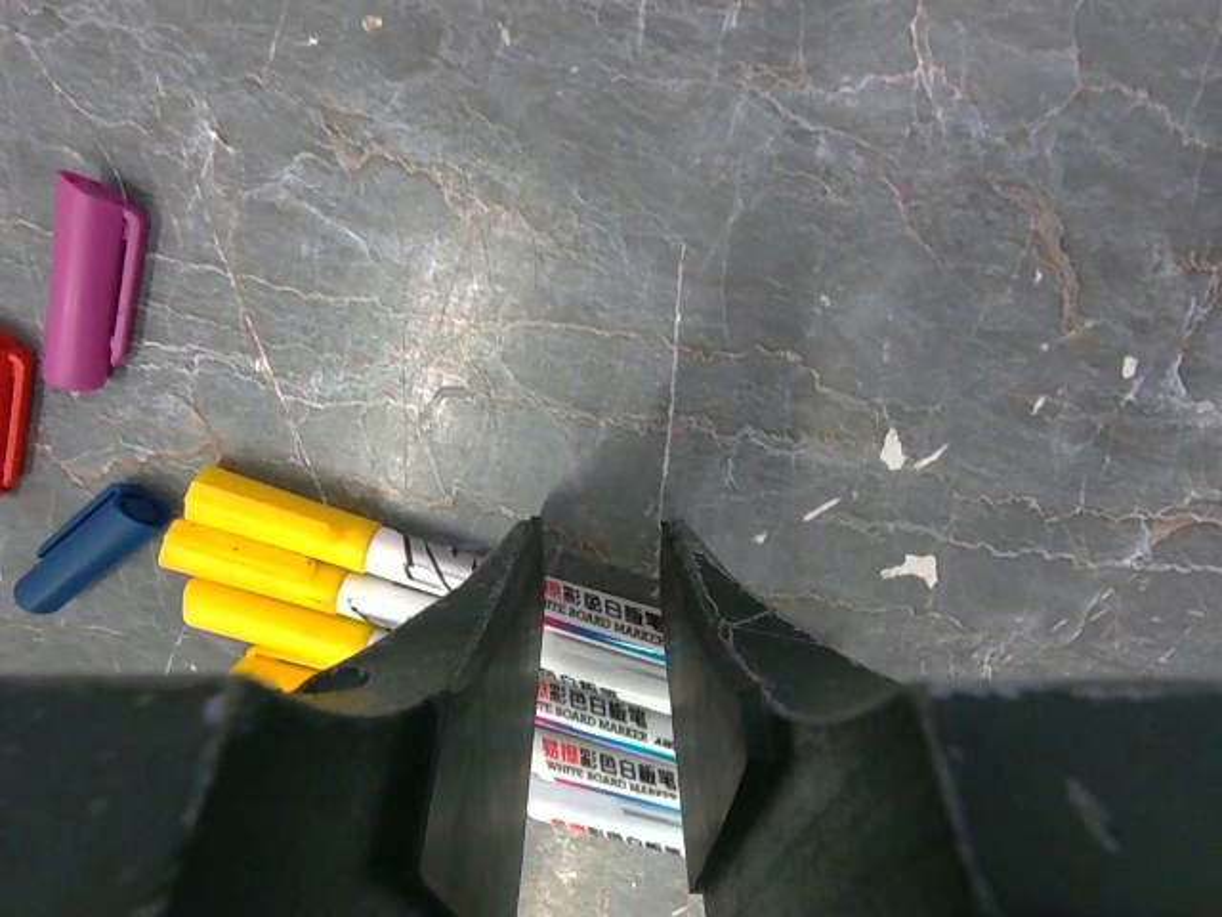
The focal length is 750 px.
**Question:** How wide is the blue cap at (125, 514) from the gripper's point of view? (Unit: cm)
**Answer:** 1.4

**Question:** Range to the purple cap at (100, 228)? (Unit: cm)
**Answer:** 13.9

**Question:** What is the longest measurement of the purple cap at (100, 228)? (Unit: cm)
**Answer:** 4.1

